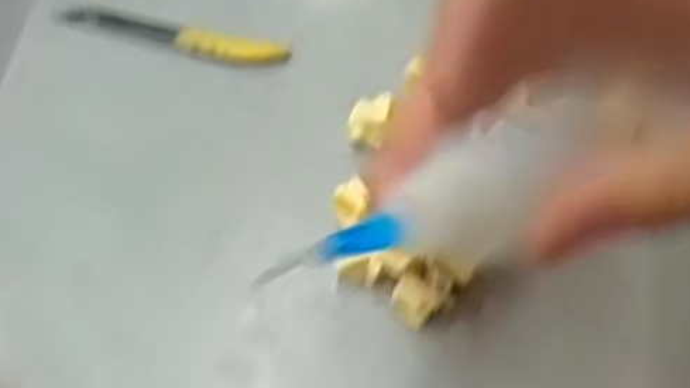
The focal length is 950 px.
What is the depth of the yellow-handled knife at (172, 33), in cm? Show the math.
Edge pixels: (56, 15), (287, 61)
Real span parallel to the image plane ~ 8.0 cm
Apparent span = sqrt((287 - 56)**2 + (61 - 15)**2) = 236 px
Depth = focal length * real span / apparent span = 950 * 8.0 / 236 = 32.2 cm
